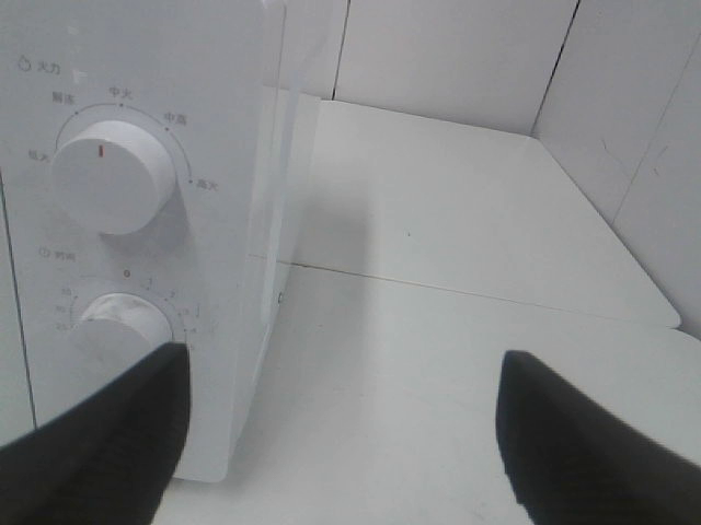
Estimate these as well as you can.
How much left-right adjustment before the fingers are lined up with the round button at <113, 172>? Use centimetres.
Left: 7.6 centimetres.

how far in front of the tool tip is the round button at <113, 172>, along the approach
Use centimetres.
7.7 centimetres.

